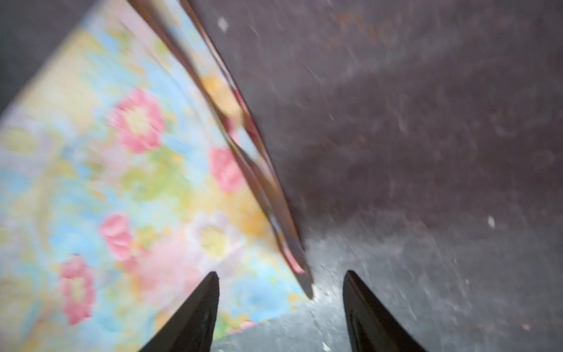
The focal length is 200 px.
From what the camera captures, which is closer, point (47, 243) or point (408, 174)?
point (408, 174)

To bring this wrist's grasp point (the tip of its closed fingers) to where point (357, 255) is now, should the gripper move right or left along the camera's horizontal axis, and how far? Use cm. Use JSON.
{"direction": "right", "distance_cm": 5.9}

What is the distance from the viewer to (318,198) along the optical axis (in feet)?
0.486

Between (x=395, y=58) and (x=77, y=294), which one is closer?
(x=395, y=58)

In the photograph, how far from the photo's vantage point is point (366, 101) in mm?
142

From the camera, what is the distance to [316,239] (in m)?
0.149

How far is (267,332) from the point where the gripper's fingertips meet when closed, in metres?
0.093

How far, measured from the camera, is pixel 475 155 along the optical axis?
131mm

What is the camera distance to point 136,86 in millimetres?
156

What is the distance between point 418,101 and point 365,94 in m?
0.035

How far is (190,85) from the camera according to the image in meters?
0.154

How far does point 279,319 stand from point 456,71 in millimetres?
210

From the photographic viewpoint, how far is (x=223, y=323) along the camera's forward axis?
14.5cm

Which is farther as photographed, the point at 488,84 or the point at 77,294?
the point at 77,294

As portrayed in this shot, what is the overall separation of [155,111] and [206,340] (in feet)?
0.498

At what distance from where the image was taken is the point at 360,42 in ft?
0.467

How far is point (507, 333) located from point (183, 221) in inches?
9.21

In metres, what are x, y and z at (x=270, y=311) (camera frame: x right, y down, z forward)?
(-0.005, 0.092, 0.139)

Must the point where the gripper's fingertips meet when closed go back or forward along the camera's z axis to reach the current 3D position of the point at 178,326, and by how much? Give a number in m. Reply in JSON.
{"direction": "back", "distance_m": 0.030}

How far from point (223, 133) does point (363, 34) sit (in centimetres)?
12.2

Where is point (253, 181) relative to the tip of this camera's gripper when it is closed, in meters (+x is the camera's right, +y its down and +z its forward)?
(-0.017, -0.043, 0.050)

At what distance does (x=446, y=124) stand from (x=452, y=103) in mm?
13

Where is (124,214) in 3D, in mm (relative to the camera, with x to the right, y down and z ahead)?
(-125, 33, 161)

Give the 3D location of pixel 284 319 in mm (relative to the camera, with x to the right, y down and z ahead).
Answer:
(5, 108, 154)

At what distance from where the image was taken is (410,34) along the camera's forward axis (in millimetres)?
137
